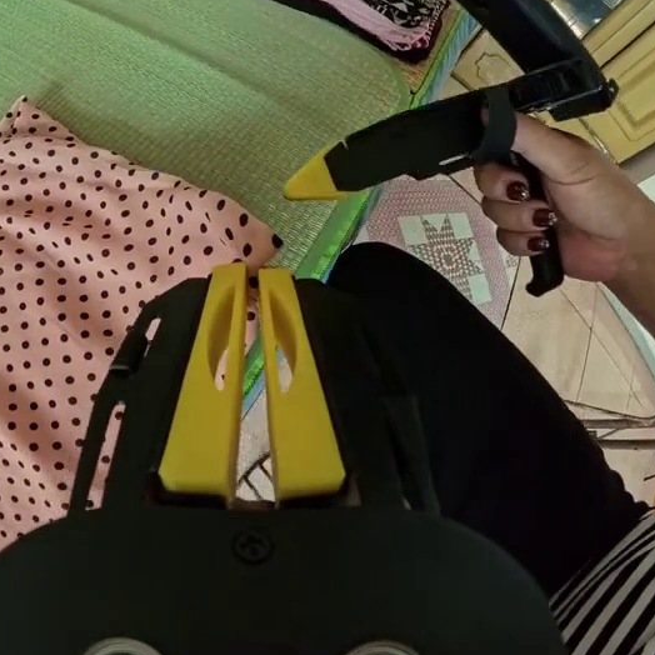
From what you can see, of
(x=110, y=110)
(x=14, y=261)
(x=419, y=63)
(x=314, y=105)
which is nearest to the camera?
(x=14, y=261)

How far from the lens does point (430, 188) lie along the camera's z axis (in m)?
1.315

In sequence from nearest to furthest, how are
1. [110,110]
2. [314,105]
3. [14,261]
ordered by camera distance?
[14,261], [110,110], [314,105]

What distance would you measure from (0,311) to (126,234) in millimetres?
126

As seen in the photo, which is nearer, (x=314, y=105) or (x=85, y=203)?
(x=85, y=203)

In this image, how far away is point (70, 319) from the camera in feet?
0.721

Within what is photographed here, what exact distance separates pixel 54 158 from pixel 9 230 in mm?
75

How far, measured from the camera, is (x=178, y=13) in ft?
1.007

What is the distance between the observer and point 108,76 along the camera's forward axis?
0.264 meters

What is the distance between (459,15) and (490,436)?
782mm

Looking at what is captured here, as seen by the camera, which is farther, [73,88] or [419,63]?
[419,63]

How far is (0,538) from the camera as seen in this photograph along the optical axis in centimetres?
17.5

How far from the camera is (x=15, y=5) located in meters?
0.213

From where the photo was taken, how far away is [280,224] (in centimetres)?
31.0

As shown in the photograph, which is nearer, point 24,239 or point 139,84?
point 24,239

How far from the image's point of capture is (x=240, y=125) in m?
0.313

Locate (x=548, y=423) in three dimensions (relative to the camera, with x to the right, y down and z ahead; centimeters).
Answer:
(19.3, 8.5, 27.4)

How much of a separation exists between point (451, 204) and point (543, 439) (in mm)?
1271

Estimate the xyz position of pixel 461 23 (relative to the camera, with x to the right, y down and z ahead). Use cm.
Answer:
(31.7, -60.2, 53.7)

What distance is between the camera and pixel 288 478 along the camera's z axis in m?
0.068

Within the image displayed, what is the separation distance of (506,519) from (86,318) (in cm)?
36.9

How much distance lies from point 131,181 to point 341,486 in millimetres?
281

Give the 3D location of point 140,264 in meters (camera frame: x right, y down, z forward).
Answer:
(-0.142, -0.047, 0.241)
